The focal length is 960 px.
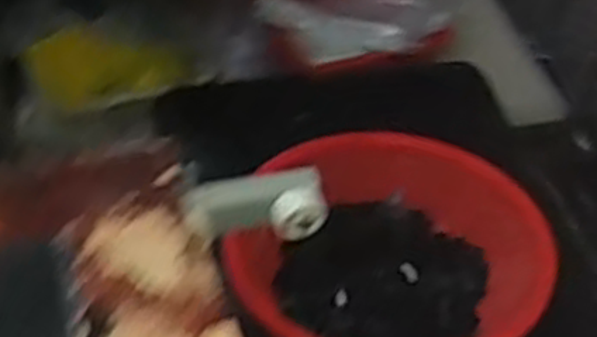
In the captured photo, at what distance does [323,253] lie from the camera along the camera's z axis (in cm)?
134.2

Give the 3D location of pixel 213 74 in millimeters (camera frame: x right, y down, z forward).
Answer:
(-168, -185, 1897)

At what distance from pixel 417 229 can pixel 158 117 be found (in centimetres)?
50.7

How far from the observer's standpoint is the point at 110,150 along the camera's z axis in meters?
1.90

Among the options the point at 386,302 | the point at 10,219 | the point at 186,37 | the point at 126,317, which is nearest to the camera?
the point at 126,317

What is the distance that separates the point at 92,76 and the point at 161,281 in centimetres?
114.7

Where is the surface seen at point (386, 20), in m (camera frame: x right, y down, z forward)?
(0.164, -0.276, 1.811)

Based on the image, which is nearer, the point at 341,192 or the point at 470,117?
the point at 341,192

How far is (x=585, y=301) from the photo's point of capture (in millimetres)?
1305

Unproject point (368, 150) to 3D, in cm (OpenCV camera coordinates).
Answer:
(9.3, -2.4, 129.7)

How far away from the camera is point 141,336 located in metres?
0.68

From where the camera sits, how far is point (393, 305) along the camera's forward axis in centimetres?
128.8

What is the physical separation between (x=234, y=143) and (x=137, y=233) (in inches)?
35.48

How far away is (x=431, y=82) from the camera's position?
5.865 ft

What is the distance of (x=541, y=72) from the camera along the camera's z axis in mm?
2023

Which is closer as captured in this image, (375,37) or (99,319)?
(99,319)

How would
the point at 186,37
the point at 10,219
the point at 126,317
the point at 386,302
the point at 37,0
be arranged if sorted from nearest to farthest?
the point at 126,317 < the point at 10,219 < the point at 386,302 < the point at 37,0 < the point at 186,37

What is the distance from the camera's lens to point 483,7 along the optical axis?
6.747ft

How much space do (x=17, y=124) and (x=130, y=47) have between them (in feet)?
0.85

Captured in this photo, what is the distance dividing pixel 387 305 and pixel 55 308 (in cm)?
66.6

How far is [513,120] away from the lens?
1.94 metres

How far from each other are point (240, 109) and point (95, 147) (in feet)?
1.38

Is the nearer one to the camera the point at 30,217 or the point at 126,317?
the point at 126,317
